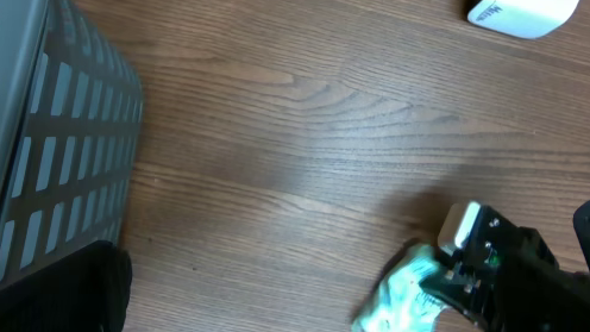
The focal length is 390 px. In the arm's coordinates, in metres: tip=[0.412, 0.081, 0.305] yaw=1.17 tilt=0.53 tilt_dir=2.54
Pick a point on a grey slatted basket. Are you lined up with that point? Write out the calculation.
Grey slatted basket: pixel (1, 4)
Spot straight below the gripper: (273, 178)
Offset right in the picture: about -0.101 m
Offset up in the picture: about 0.077 m
Picture right, in the arm's axes = (cos(yaw), sin(yaw)) = (cos(1.17), sin(1.17)) = (0.390, 0.921)
Picture up, in the arm's axes = (-sin(yaw), cos(yaw)) = (-0.921, 0.390)
Move = offset right * picture right + offset up * picture up = -0.101 * (0.390, 0.921) + 0.077 * (-0.921, 0.390) = (-0.110, -0.063) m
Target = tip + move = (0.412, 0.081) + (-0.110, -0.063) = (0.302, 0.018) m
Distance to move = sqrt((-0.110)^2 + (-0.063)^2) = 0.127 m
Lined up (within 0.02 m)? 0.127 >= 0.02, so no
